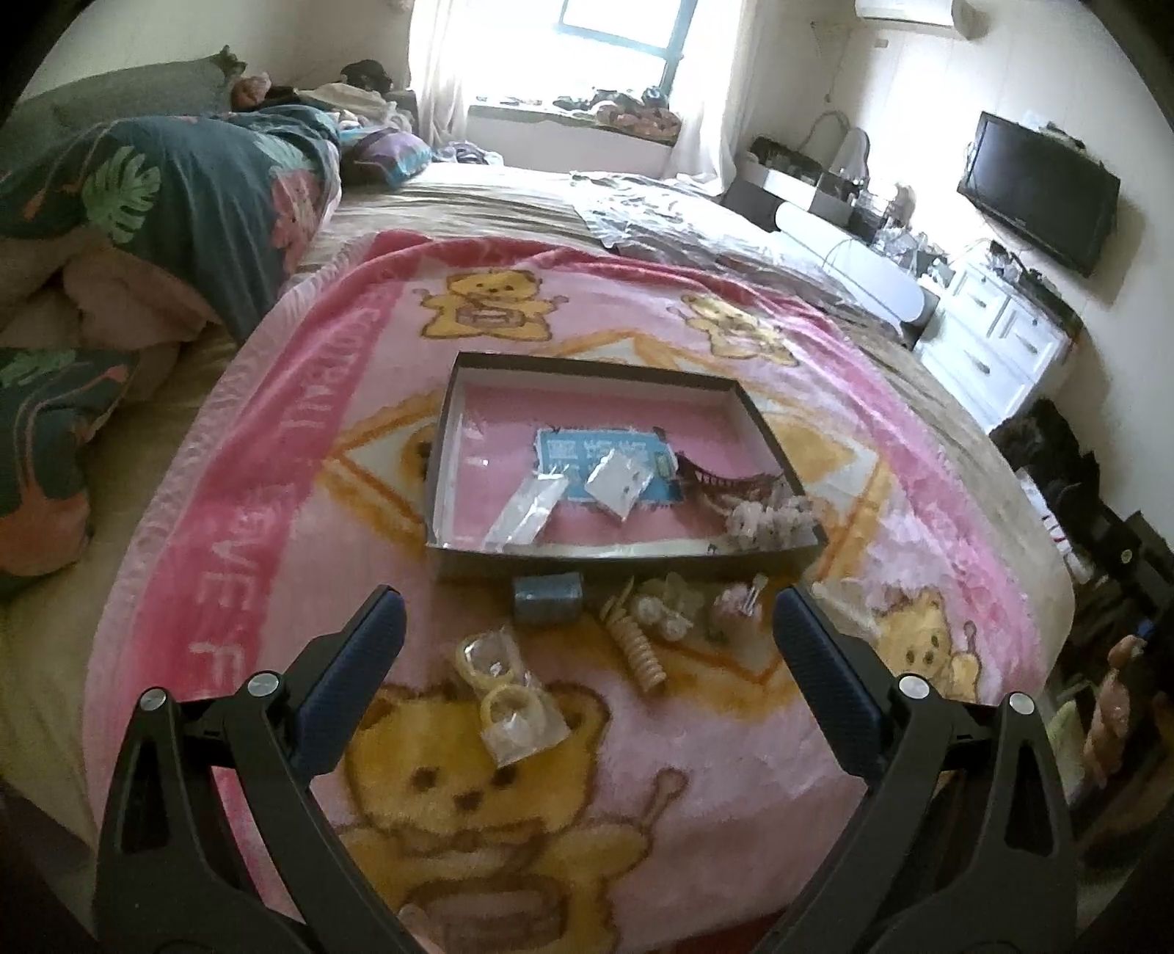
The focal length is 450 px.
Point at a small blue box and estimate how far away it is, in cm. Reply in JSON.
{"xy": [547, 599], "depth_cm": 25.6}
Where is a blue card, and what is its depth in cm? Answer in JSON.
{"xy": [563, 451], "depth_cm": 38.9}
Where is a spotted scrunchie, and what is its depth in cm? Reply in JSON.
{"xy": [771, 522], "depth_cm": 31.6}
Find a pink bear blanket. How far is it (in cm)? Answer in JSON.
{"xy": [243, 470], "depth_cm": 30.4}
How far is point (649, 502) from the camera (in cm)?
36.7
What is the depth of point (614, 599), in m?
0.28
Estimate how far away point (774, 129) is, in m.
2.19
